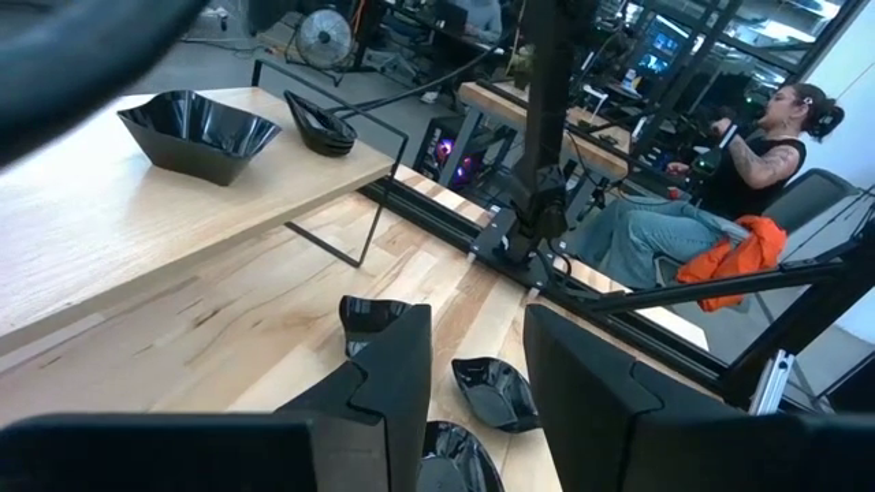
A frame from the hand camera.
| the black plate at x=494, y=384 left or right of hand | right |
| the glossy black dish at x=208, y=155 approach-axis distance ahead of gripper | 214 millimetres |
| TCP line-up move for the glossy black dish at x=208, y=155 | left 172 millimetres, then up 14 millimetres |
